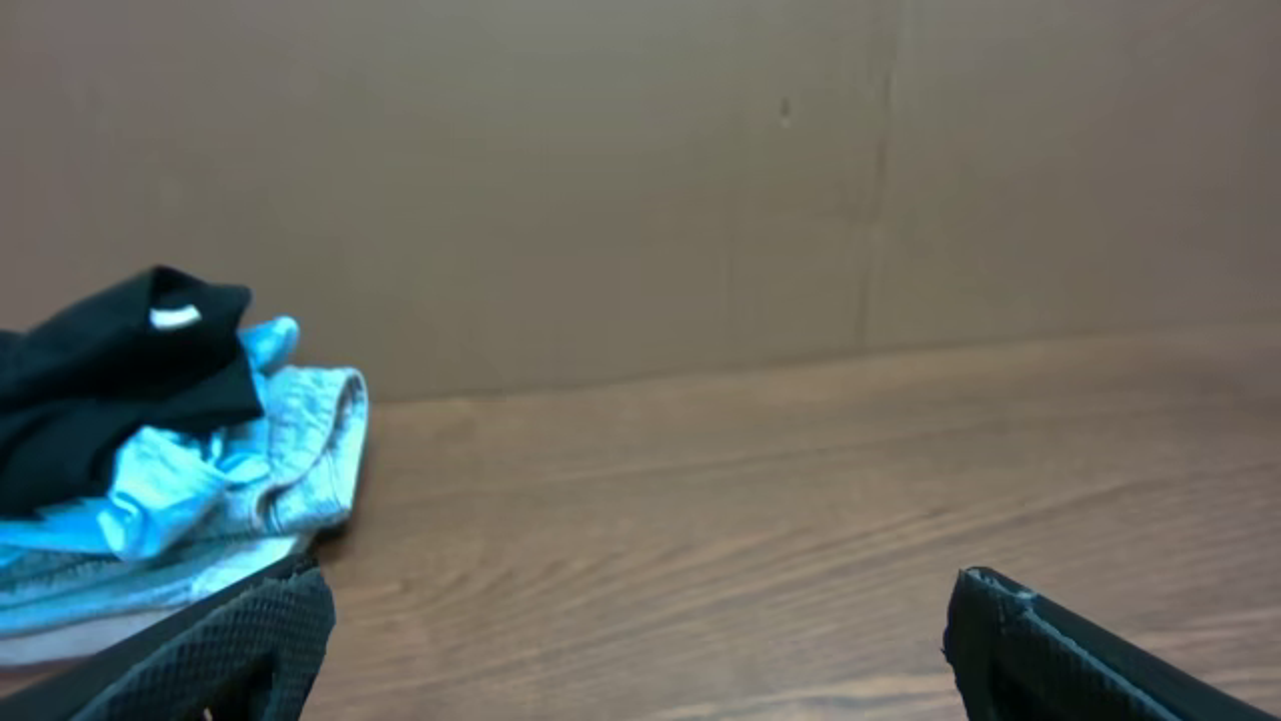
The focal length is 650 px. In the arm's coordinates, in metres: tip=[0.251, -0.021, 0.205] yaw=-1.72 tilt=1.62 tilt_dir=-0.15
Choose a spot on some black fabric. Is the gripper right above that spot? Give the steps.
Black fabric: pixel (105, 377)
Spot straight below the gripper: below the picture
Offset right in the picture ≈ -0.309 m
Offset up in the picture ≈ 0.261 m
Picture right, in the arm's axes = (cos(yaw), sin(yaw)) = (cos(-1.72), sin(-1.72)) = (-0.149, -0.989)
Picture up, in the arm's axes = (-sin(yaw), cos(yaw)) = (0.989, -0.149)
Move = offset right · picture right + offset up · picture up = -0.309 · (-0.149, -0.989) + 0.261 · (0.989, -0.149) = (0.304, 0.267) m
New position = tip + move = (0.251, -0.021) + (0.304, 0.267) = (0.555, 0.246) m
Length of the move = √(0.304² + 0.267²) = 0.405 m
Lined up (within 0.02 m)? 0.405 ≥ 0.02, so no
